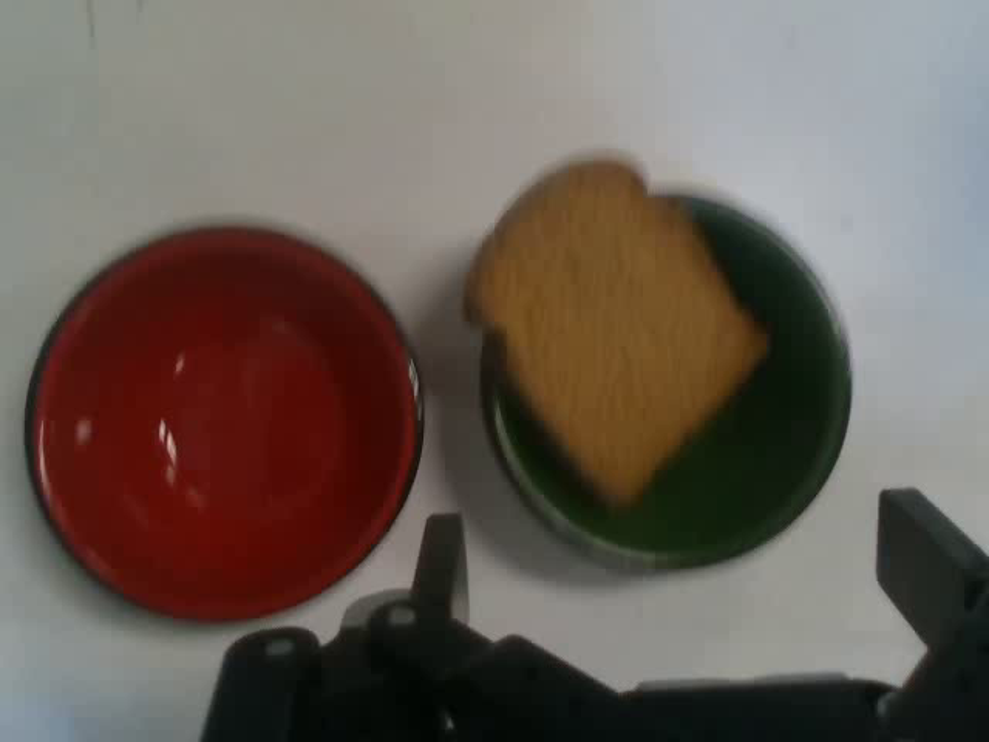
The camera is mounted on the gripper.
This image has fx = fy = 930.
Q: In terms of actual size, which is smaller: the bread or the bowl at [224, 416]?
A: The bread
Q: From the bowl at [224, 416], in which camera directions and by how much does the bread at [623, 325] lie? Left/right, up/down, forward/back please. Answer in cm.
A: Right by 17.1 centimeters; up by 3.9 centimeters; back by 4.7 centimeters
